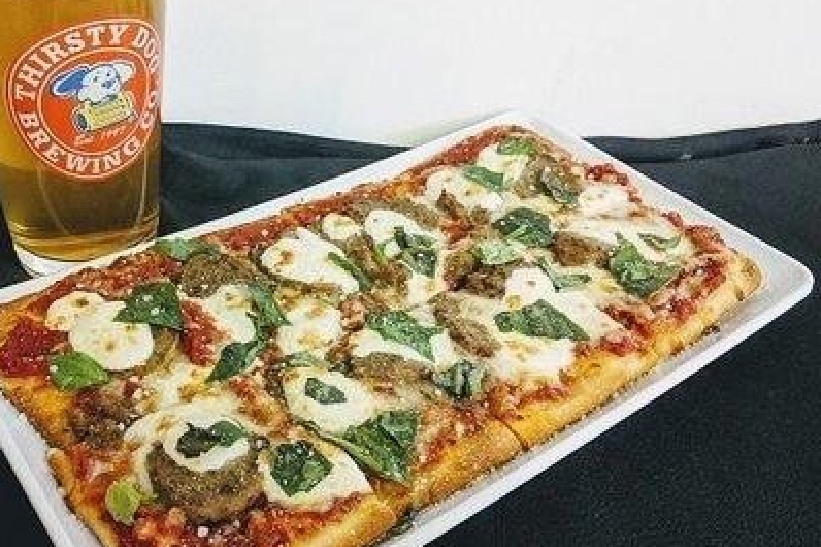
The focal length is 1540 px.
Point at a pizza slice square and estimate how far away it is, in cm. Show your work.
Location: (219, 508)
Edge pixels: (67, 496), (392, 521)
Span in pixels = √((392 - 67)² + (521 - 496)²) = 326 px
Real span ≈ 9.7 cm
Distance = focal length × real span / span in pixels = 1540 × 9.7 / 326 = 45.8 cm
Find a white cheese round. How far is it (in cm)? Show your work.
Location: (110, 337)
Edge pixels: (73, 320), (151, 354)
Span in pixels = √((151 - 73)² + (354 - 320)²) = 85 px
Real span ≈ 2.8 cm
Distance = focal length × real span / span in pixels = 1540 × 2.8 / 85 = 50.7 cm
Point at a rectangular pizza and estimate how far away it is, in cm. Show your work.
Location: (345, 362)
Edge pixels: (54, 467), (716, 232)
Span in pixels = √((716 - 54)² + (467 - 232)²) = 702 px
Real span ≈ 23.4 cm
Distance = focal length × real span / span in pixels = 1540 × 23.4 / 702 = 51.3 cm
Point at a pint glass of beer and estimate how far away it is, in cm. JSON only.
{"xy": [56, 52], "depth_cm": 52.4}
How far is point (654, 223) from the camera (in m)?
0.589
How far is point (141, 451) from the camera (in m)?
0.472
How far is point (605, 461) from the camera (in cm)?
51.4
